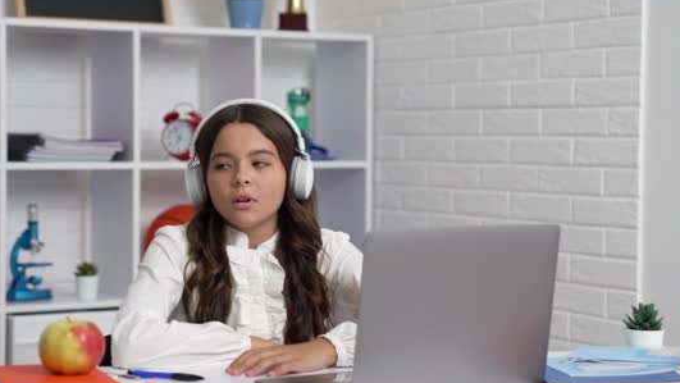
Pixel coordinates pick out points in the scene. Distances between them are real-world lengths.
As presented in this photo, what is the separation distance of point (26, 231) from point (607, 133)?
73.3 inches

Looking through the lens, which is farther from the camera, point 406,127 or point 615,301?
point 406,127

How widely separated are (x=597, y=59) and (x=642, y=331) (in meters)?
1.42

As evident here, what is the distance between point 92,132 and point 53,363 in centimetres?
255

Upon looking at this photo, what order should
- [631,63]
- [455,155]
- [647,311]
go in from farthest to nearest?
[455,155] > [631,63] > [647,311]

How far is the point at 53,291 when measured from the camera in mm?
3966

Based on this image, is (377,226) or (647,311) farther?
(377,226)

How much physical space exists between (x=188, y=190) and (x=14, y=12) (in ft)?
6.06

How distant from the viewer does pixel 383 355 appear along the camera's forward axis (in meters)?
1.63

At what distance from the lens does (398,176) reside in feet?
13.6

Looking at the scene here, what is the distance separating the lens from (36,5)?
148 inches

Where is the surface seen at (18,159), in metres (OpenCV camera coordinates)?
(-1.03, -0.10, 3.71)

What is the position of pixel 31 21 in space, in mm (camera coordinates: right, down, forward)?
(-967, -533, 3618)

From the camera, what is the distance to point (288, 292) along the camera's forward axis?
7.70 feet

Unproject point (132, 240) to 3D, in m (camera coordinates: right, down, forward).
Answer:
(-0.68, 0.16, 3.78)

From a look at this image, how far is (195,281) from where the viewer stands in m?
2.26

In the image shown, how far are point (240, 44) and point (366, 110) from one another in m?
0.51

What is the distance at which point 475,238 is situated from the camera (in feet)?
5.47

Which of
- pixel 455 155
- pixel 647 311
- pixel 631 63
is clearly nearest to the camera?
pixel 647 311

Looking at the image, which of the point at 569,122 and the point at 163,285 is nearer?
the point at 163,285

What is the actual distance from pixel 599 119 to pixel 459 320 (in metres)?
1.78

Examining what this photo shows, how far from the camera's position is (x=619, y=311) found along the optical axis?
3290 millimetres

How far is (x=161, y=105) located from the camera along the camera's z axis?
4227 mm
